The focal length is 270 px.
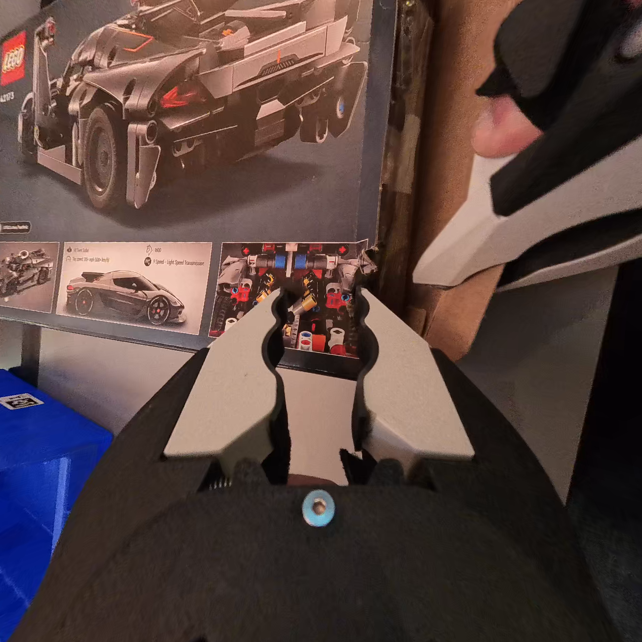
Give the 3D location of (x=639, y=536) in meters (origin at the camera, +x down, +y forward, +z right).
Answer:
(0.133, 0.166, 0.196)

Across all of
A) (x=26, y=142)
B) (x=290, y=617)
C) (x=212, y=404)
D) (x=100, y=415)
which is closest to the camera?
(x=290, y=617)

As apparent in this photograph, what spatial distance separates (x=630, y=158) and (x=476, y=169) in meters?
0.047

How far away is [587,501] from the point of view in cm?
18.4

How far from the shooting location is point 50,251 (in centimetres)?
22.1

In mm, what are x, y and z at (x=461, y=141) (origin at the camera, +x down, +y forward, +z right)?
(-99, 150, 78)

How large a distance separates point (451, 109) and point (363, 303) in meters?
0.131

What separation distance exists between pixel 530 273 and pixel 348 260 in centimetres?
7.5

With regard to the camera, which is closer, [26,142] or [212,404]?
[212,404]

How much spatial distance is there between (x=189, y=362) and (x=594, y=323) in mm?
205

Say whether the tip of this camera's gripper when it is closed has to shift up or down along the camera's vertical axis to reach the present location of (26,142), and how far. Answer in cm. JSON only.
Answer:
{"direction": "up", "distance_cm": 13.8}

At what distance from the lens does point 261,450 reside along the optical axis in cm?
7.1

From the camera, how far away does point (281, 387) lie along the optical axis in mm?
79

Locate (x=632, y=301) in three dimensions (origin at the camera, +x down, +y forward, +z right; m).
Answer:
(-0.014, 0.196, 0.227)

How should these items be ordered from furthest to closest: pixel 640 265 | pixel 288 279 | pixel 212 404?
1. pixel 640 265
2. pixel 288 279
3. pixel 212 404

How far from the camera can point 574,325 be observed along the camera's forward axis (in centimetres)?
15.4

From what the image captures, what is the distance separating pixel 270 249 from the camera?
0.499 ft

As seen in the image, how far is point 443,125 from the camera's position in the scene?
0.521 ft

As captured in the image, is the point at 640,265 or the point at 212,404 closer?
the point at 212,404

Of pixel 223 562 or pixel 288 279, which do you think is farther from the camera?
pixel 288 279

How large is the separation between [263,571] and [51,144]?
0.333 m

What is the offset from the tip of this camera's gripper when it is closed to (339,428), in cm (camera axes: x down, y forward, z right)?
(9.9, 5.7, 1.4)

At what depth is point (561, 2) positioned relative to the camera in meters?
0.067

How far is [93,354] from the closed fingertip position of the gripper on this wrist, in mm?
329

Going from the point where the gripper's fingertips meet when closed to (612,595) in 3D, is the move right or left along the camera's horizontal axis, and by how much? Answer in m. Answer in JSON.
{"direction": "right", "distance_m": 0.178}

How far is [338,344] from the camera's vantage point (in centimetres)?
13.8

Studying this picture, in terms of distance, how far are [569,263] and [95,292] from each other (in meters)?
0.277
